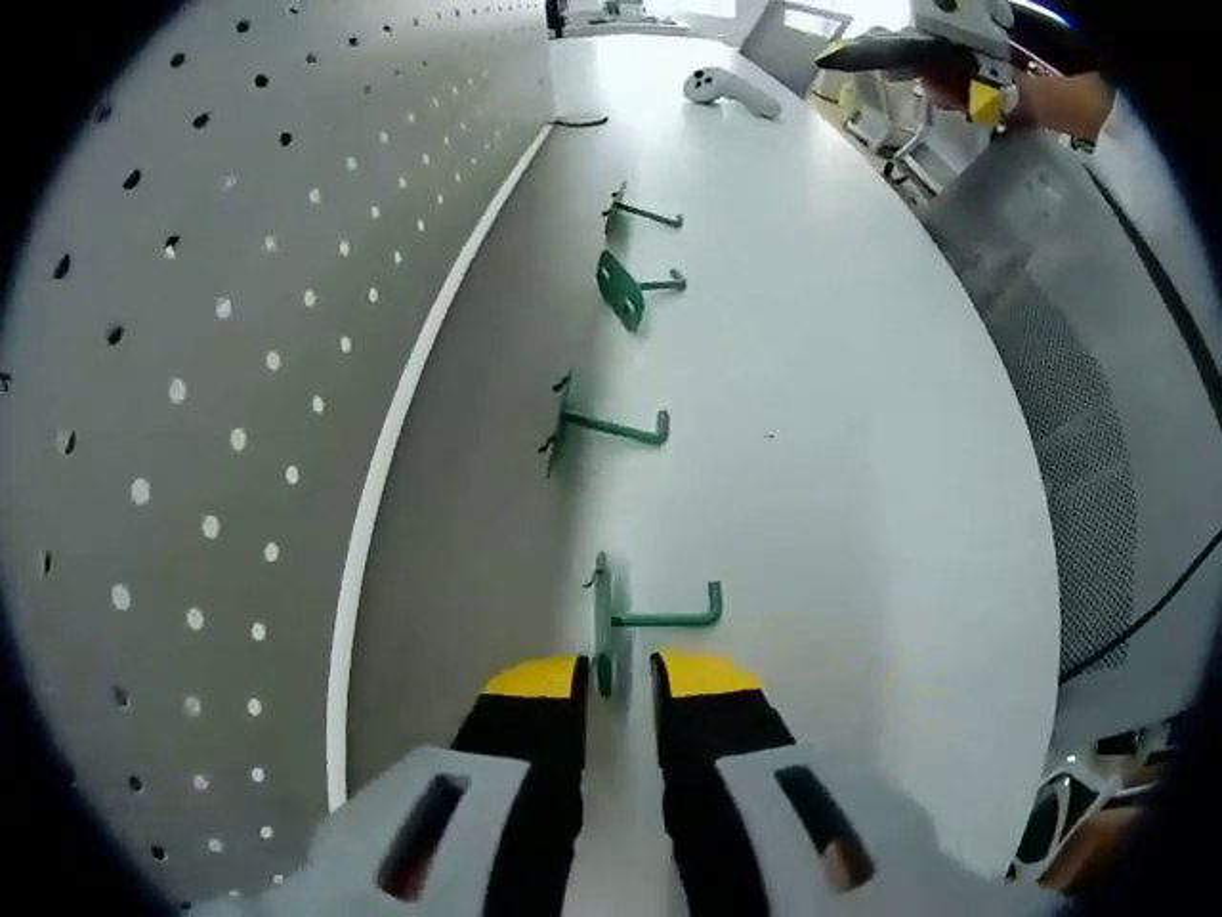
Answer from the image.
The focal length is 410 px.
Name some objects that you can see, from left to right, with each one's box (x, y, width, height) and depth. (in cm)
1. green metal hook: [538, 371, 132, 107], 15.8 cm
2. green metal hook: [584, 552, 140, 145], 12.9 cm
3. green metal hook: [596, 250, 91, 82], 17.1 cm

